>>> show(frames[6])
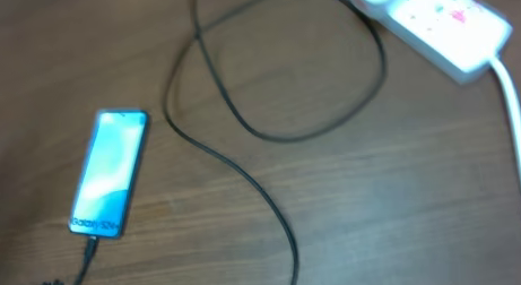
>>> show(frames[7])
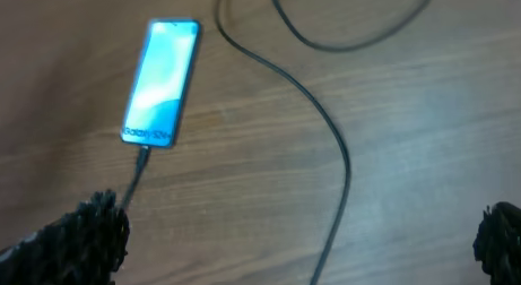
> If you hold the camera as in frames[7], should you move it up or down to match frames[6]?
up
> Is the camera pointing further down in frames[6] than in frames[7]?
no
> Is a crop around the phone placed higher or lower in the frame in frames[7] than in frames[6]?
higher
